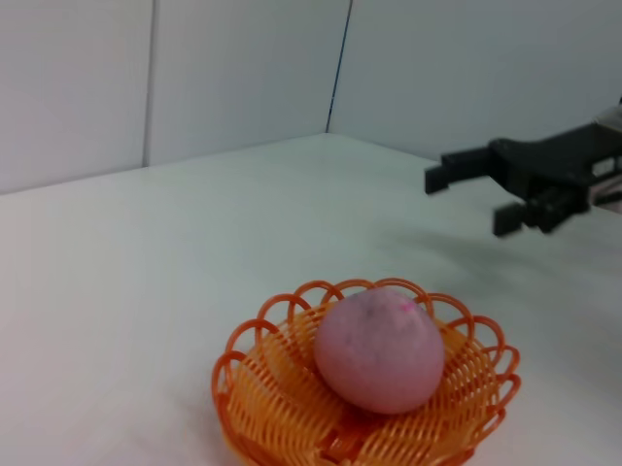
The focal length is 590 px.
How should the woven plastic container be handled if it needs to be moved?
Grip it gently by the looped rim and keep it level so that nothing rolls out.
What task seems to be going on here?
The robot seems to be doing a pick-and-place task, either putting a round pink object into an orange basket or taking it out.
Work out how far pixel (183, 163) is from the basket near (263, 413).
41.7 cm
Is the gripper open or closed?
The gripper is open, with a gap between its dark fingers.
